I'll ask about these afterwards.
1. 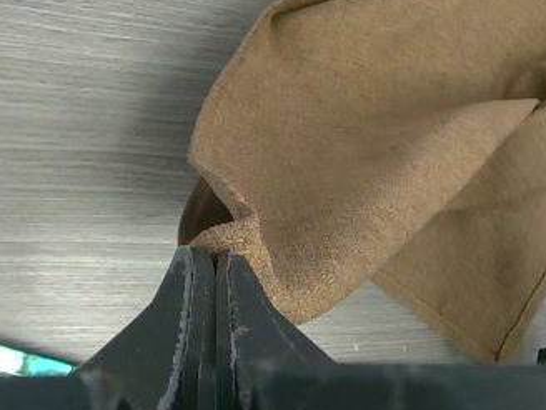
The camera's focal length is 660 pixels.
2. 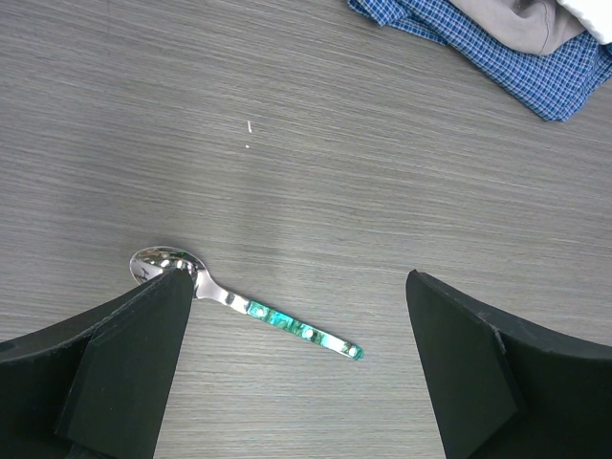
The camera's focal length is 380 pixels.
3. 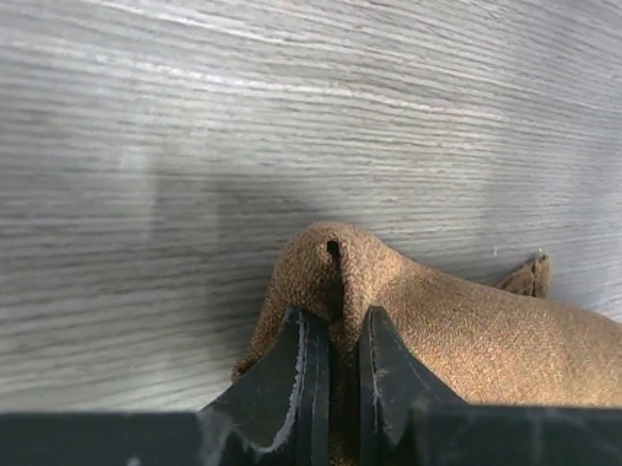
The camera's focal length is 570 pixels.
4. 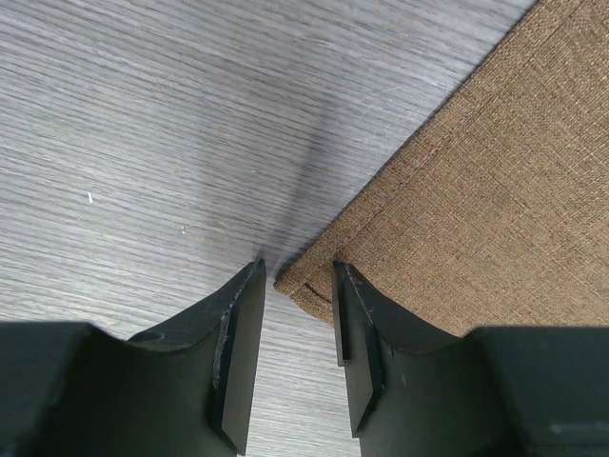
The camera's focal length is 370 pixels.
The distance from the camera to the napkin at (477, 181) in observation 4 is 137 millimetres.
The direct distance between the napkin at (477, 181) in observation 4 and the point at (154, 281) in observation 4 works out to 132 millimetres.
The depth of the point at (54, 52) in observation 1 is 313 millimetres.
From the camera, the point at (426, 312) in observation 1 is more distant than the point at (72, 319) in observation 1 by 94 millimetres.
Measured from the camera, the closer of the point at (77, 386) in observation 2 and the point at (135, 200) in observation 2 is the point at (77, 386) in observation 2.
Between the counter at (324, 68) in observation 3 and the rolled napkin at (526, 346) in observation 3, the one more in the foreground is the counter.
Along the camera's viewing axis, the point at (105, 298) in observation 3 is 130 millimetres out.
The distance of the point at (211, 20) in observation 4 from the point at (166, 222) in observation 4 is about 71 millimetres.
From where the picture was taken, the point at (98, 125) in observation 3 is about 118 millimetres away.
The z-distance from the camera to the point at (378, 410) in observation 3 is 77 millimetres.
